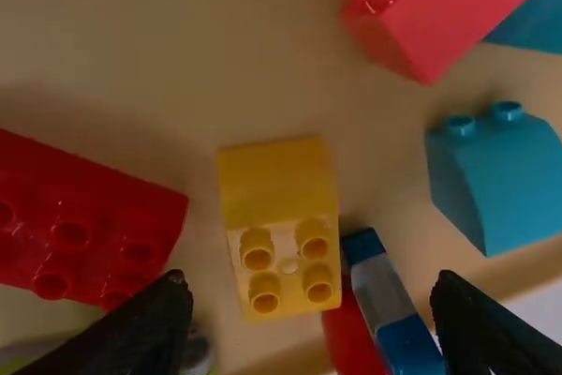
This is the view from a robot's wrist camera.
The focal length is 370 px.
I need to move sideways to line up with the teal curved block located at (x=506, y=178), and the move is 5.6 cm to the right.
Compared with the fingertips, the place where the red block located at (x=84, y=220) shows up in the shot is higher.
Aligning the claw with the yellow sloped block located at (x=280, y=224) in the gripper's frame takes 0.8 cm to the left and 1.3 cm up.
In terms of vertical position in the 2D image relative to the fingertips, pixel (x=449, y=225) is further up.
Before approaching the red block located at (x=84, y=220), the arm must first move 5.7 cm to the left and 1.8 cm up.
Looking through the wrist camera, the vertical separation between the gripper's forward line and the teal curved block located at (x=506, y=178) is 2.2 cm up.
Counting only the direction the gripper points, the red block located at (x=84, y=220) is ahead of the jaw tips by 0.5 cm.
